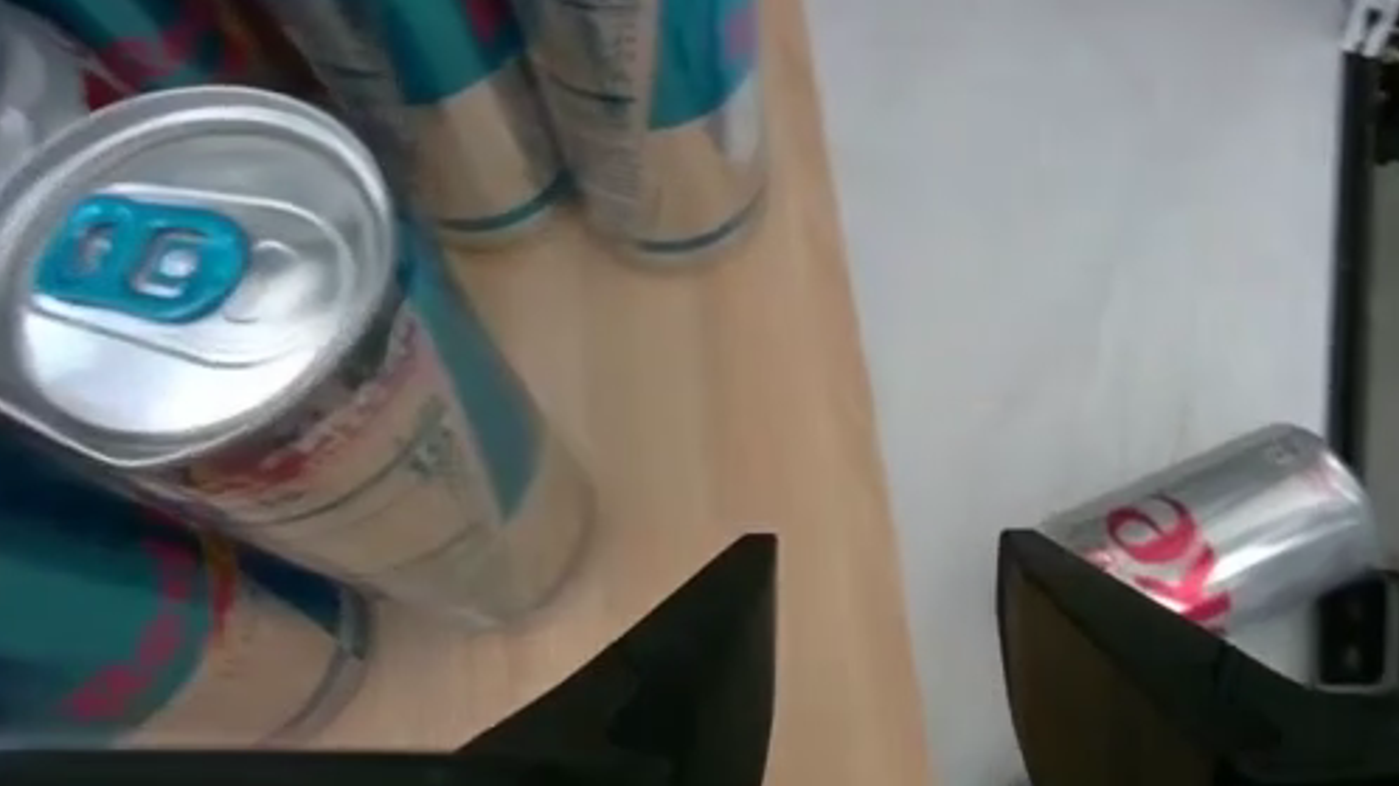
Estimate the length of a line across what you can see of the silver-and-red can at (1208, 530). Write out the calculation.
Physical size ≈ 6.1 cm
Edge pixels: (1180, 464), (1247, 622)
Apparent size = √((1247 - 1180)² + (622 - 464)²) = 172 px
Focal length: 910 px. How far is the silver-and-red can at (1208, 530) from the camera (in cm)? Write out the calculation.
Depth = focal length × physical size / apparent size = 910 × 6.1 / 172 = 32.3 cm
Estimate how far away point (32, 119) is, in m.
0.136
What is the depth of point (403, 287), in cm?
11.2
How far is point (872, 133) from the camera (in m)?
0.451
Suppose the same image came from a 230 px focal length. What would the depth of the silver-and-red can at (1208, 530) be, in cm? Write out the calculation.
Depth = focal length × physical size / apparent size = 230 × 6.1 / 172 = 8.2 cm
